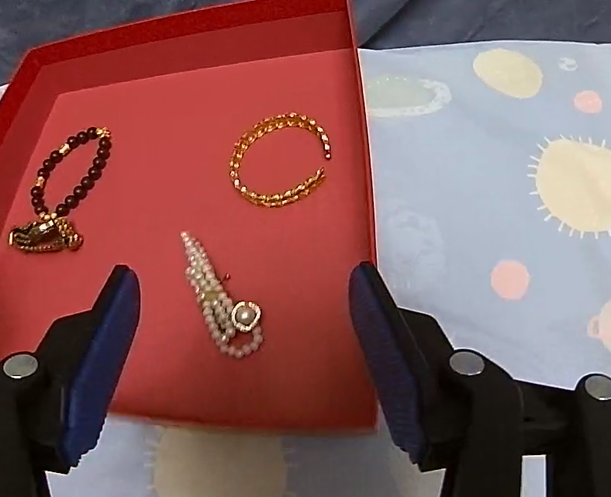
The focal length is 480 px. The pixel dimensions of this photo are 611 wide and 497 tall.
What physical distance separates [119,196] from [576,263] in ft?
0.84

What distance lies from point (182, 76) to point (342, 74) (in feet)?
0.37

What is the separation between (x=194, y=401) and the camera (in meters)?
0.21

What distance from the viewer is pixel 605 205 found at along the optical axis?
0.725 ft

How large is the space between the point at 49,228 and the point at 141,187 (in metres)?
0.06

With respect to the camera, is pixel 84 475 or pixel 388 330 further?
pixel 84 475

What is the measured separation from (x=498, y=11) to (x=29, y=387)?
0.74 metres

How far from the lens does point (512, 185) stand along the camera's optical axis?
0.777ft

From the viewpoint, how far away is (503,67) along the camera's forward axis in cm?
27.5

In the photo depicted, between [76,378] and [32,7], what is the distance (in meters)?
0.88

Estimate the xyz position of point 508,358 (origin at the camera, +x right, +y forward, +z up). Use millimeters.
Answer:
(91, 198, -53)

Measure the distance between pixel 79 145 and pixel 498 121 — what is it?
27.3 cm

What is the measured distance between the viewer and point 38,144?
12.00 inches

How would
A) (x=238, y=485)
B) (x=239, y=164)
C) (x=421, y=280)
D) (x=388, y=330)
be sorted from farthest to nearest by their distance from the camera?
(x=239, y=164) > (x=421, y=280) > (x=238, y=485) > (x=388, y=330)

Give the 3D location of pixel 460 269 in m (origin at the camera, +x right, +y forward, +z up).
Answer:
(0.074, 0.222, -0.012)

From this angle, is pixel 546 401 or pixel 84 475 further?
pixel 84 475

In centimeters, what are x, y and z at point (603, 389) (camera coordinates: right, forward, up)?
(5.6, 7.4, -2.9)

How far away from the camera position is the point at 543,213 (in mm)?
227

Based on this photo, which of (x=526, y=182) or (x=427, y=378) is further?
(x=526, y=182)

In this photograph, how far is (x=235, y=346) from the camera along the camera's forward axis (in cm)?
21.7

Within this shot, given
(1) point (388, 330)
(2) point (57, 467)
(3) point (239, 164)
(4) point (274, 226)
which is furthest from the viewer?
(3) point (239, 164)

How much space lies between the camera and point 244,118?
0.929ft

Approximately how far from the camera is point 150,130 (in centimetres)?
29.2
